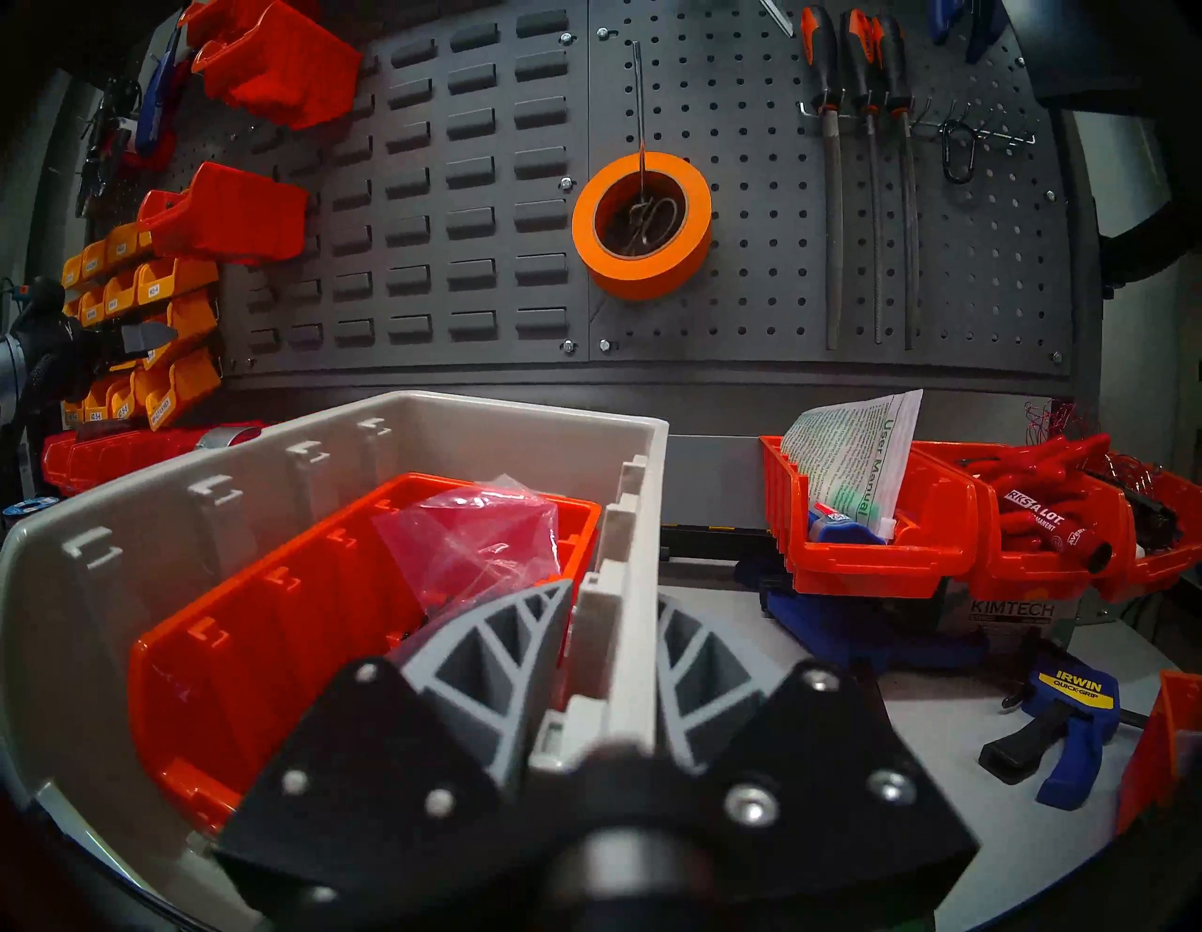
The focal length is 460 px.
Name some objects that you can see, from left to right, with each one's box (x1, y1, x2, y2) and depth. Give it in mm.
1. small yellow bin: [136, 258, 218, 304]; 449 mm
2. red plastic bin: [138, 162, 308, 265]; 373 mm
3. gray pegboard: [159, 0, 588, 375]; 446 mm
4. red plastic bin: [193, 0, 362, 130]; 336 mm
5. orange tape roll: [572, 151, 712, 301]; 348 mm
6. gray pegboard: [589, 0, 1073, 375]; 363 mm
7. red plastic bin: [760, 436, 978, 598]; 244 mm
8. folded paper manual: [780, 389, 922, 541]; 299 mm
9. red-handled tool: [801, 5, 844, 350]; 312 mm
10. blue glue tube: [808, 502, 886, 544]; 252 mm
11. red-handled tool: [872, 15, 920, 350]; 312 mm

